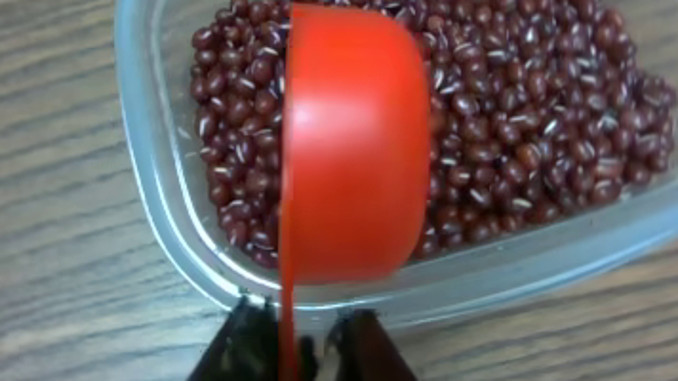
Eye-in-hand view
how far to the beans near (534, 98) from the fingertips 11 cm
